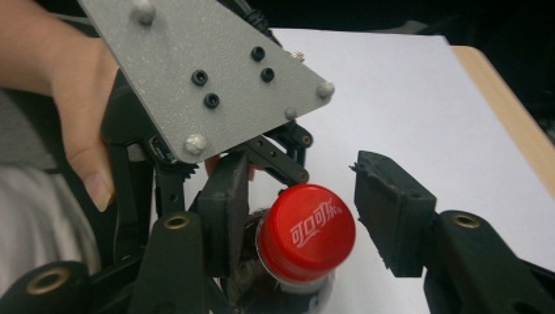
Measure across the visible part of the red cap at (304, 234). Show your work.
Physical size: about 2.5 cm
Opposite edges: (274, 204), (337, 267)
Size in pixels = sqrt((337 - 274)^2 + (267 - 204)^2) = 89 px
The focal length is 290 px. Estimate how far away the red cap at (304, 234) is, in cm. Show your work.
Depth = focal length * physical size / size in pixels = 290 * 2.5 / 89 = 8.1 cm
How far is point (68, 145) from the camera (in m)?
0.115
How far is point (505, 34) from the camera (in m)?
1.173
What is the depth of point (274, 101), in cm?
7.8
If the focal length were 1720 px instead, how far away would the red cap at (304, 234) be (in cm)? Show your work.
Depth = focal length * physical size / size in pixels = 1720 * 2.5 / 89 = 48.3 cm
